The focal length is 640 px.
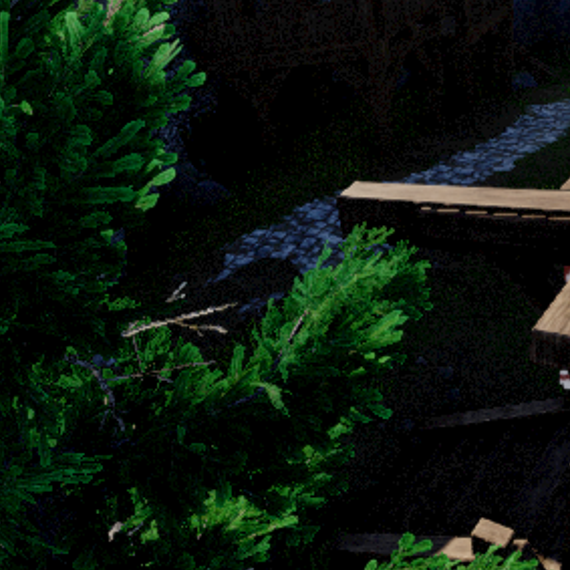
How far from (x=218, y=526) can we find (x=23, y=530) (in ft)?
6.74

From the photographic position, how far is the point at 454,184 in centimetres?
1706

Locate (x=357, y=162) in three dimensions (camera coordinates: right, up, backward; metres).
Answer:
(1.75, 3.17, -18.56)

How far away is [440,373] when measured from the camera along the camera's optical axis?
12737 mm

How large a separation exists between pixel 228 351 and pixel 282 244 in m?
3.54

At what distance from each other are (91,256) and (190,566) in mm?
1519

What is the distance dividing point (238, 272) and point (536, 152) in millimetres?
8832

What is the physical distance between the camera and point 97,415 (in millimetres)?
2866

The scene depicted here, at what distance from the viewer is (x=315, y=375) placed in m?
2.36

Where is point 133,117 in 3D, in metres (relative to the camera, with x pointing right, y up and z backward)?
(-0.40, 0.42, -1.66)

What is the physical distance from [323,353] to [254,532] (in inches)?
117

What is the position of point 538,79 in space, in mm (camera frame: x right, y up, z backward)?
(10058, 8185, -30225)

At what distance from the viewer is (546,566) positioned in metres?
8.00

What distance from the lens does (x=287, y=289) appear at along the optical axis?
14322 millimetres

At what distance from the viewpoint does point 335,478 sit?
18.0ft

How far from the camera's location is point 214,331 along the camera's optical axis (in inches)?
545

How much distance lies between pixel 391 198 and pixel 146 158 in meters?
2.88

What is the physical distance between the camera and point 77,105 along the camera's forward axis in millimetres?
1397
